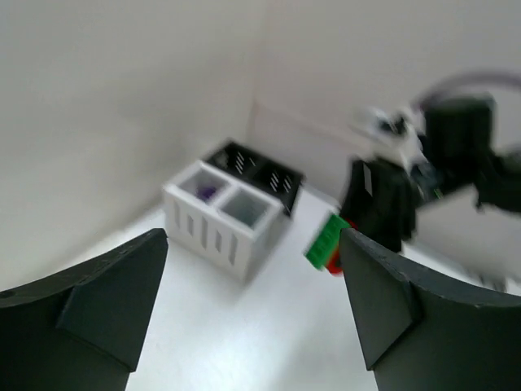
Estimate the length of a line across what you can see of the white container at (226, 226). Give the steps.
Actual size ~ 16.2 cm
Opposite edges: (196, 252), (239, 180)
Size in the image = sqrt((239 - 196)**2 + (252 - 180)**2) = 84 px
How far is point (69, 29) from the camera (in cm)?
39.4
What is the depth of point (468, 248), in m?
0.729
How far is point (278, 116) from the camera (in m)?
0.848
